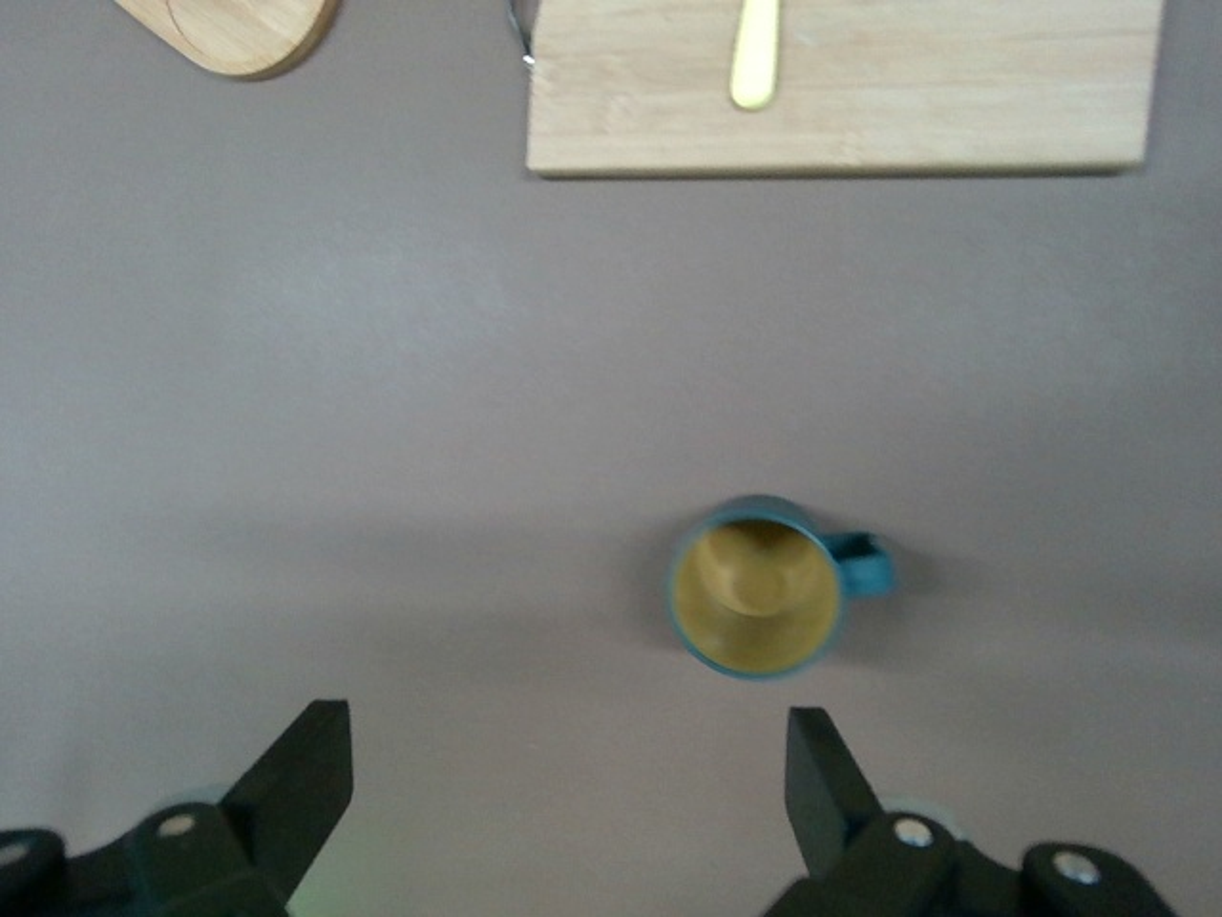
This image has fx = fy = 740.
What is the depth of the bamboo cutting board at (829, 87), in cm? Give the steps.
Real span ≈ 32.8 cm
Opposite edges: (531, 87), (1150, 87)
Span in pixels = 1150 − 531 = 619 px
Distance from the camera = focal length × real span / span in pixels = 740 × 32.8 / 619 = 39.2 cm
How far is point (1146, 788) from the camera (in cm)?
40.8
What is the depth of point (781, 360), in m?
0.435
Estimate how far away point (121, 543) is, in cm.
54.7
